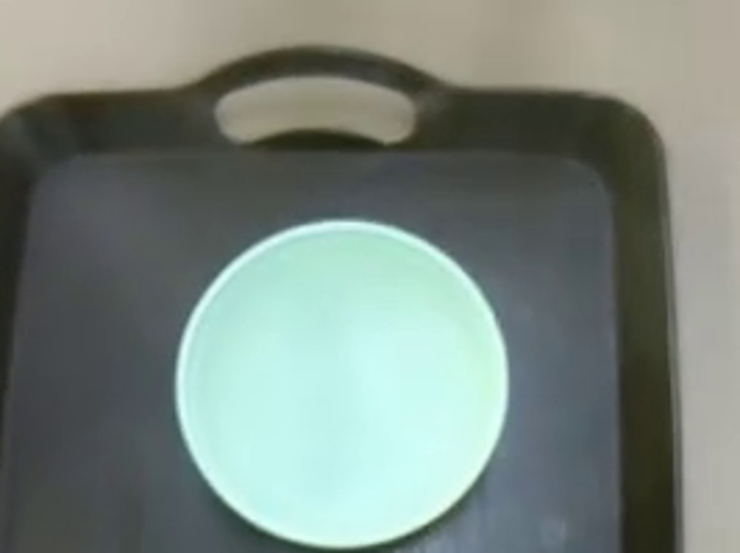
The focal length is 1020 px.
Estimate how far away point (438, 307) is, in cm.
35.7
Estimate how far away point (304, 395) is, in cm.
38.0
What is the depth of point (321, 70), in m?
0.401
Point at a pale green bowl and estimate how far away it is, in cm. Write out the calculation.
Location: (343, 357)
Edges: (180, 408), (505, 361)
Apparent size = sqrt((505 - 180)^2 + (408 - 361)^2) = 328 px
Physical size ≈ 11.2 cm
Distance from the camera = focal length * physical size / apparent size = 1020 * 11.2 / 328 = 34.8 cm
